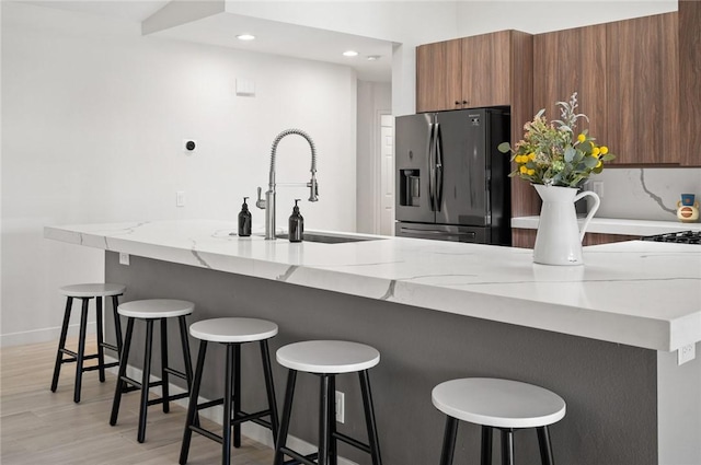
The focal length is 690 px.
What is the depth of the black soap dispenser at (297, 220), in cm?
302.1
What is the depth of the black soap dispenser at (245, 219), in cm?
328.3
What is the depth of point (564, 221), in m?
2.143
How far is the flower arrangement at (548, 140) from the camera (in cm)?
208.8
